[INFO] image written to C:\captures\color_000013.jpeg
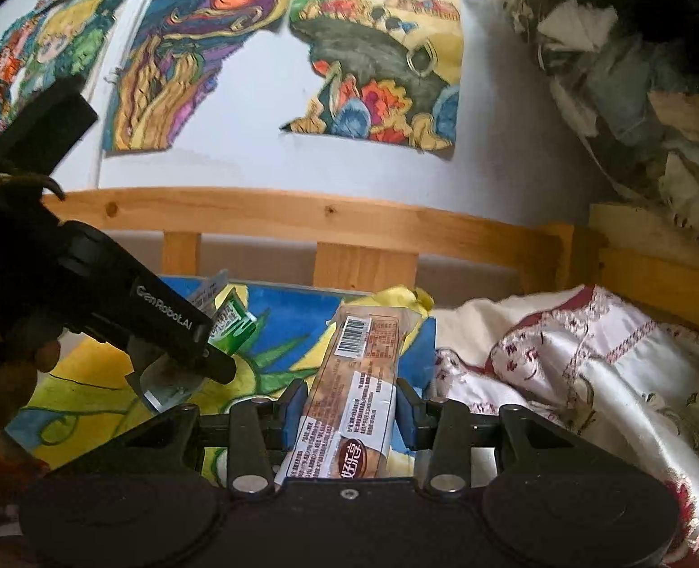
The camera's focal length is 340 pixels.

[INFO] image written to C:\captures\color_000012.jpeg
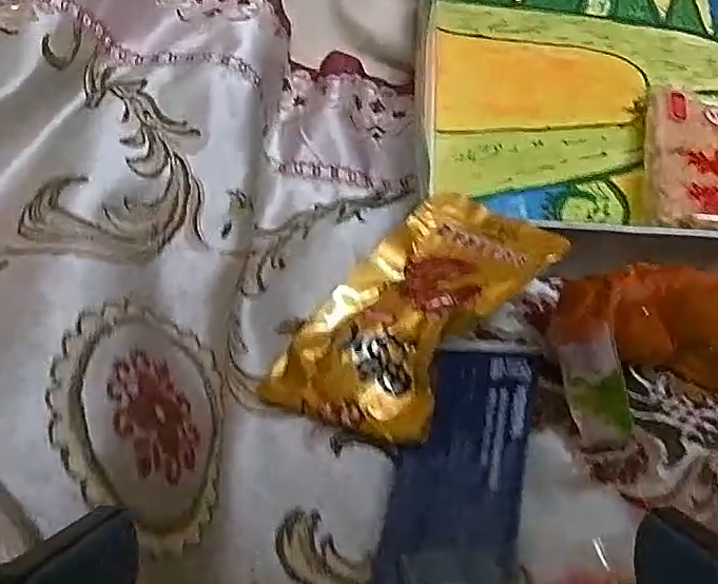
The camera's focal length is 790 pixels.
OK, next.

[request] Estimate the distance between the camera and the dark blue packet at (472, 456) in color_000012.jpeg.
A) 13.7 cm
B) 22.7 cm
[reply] B)
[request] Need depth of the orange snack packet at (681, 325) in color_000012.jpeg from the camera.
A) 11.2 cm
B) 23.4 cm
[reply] B)
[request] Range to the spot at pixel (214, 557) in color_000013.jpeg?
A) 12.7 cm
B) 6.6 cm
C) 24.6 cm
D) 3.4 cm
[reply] D)
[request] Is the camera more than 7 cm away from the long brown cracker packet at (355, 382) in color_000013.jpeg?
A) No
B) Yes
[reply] B)
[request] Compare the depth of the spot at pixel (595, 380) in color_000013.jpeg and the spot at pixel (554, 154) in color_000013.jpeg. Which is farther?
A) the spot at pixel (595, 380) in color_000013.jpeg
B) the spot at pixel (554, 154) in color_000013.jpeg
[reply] B)
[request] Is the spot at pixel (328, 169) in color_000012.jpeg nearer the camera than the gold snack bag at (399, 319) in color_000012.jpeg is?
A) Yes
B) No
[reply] B)
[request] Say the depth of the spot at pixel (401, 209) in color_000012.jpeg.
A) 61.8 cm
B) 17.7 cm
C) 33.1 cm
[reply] C)
